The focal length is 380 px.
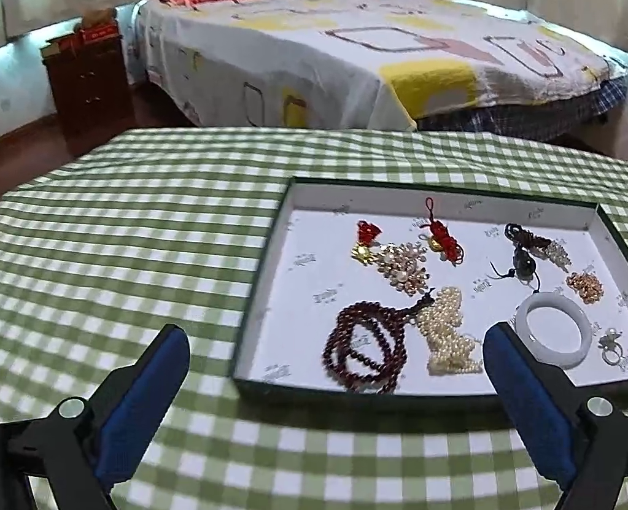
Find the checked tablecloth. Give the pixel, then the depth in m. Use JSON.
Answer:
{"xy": [91, 259], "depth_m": 0.324}

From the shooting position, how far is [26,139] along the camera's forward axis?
178.6 centimetres

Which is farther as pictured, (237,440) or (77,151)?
(77,151)

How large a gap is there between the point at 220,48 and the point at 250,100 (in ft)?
0.748

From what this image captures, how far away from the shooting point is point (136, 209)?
1.251ft

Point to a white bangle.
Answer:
[553,331]

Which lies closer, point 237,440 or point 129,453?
point 129,453

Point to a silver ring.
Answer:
(612, 343)

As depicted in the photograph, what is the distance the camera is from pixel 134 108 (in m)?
1.936

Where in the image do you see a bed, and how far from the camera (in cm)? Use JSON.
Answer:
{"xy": [368, 55], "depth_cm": 58.1}

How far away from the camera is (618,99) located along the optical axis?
1015 mm

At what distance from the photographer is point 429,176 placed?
40.2cm

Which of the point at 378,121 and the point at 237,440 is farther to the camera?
the point at 378,121

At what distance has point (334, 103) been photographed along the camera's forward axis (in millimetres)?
605

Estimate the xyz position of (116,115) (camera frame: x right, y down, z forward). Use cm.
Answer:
(-113.5, -76.4, 182.7)

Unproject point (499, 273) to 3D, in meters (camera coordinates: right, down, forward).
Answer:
(0.161, 0.018, 0.303)

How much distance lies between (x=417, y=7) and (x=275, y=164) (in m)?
1.344

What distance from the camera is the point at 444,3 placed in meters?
1.474

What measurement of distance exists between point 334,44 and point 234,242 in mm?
491

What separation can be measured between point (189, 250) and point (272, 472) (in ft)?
0.691

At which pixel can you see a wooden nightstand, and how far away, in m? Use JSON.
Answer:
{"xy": [88, 80], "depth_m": 1.608}

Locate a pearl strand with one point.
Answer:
(451, 329)

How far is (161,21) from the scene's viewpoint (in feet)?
4.429
